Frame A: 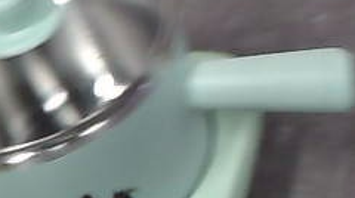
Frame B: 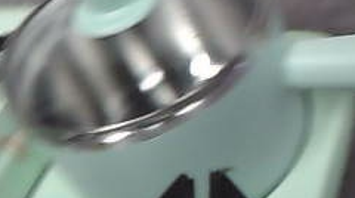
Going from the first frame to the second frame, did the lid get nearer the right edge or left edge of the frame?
right edge
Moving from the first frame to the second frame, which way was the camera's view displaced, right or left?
left
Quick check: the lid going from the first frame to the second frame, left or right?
right
